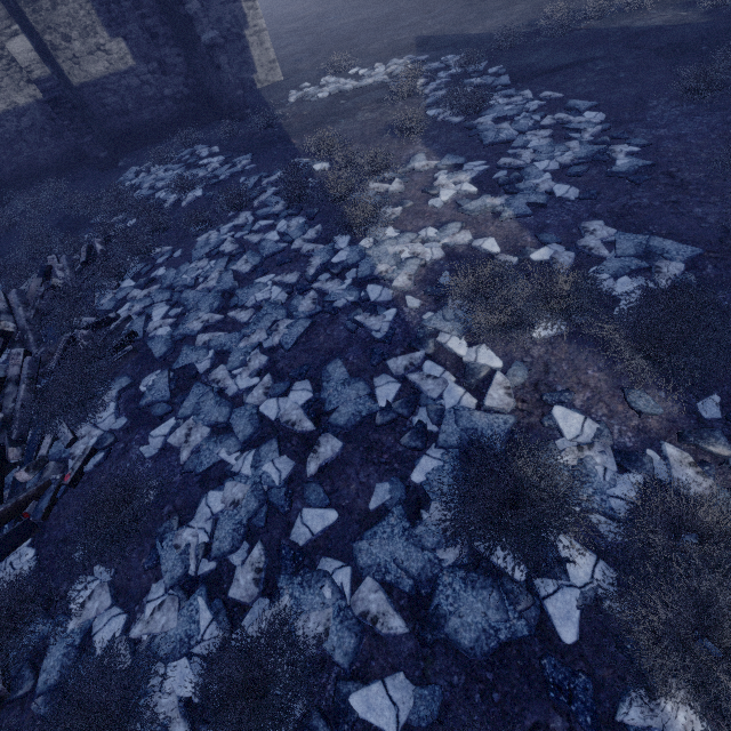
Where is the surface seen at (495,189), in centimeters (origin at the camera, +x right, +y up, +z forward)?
(237, 322, 667)

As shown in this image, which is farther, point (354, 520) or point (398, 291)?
point (398, 291)

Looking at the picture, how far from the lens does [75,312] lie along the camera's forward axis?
22.5 ft

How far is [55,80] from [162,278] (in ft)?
32.1

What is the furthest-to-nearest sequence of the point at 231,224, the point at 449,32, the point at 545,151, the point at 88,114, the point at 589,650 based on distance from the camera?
the point at 449,32
the point at 88,114
the point at 231,224
the point at 545,151
the point at 589,650

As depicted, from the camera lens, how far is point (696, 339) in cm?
366

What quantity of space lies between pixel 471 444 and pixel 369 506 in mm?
1210

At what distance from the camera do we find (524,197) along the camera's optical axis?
20.2ft

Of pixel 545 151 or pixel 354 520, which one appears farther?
pixel 545 151

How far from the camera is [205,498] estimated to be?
4.06 metres

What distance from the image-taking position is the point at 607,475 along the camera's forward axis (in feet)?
10.7

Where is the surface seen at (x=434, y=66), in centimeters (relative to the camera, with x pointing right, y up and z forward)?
(219, 946, 1157)

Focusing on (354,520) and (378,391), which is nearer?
(354,520)

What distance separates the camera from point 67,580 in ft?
12.2

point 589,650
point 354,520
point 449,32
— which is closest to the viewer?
point 589,650

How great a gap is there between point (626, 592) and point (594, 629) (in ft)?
1.23

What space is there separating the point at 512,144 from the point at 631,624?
7.97 meters

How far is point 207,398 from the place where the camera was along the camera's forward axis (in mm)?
4973

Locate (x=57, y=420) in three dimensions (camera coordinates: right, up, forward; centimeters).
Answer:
(-445, -80, 528)

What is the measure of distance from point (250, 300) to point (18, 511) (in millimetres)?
4028

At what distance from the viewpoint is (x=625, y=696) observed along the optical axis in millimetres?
2447

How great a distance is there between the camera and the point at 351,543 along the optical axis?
3.41 metres

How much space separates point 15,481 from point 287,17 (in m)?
35.0
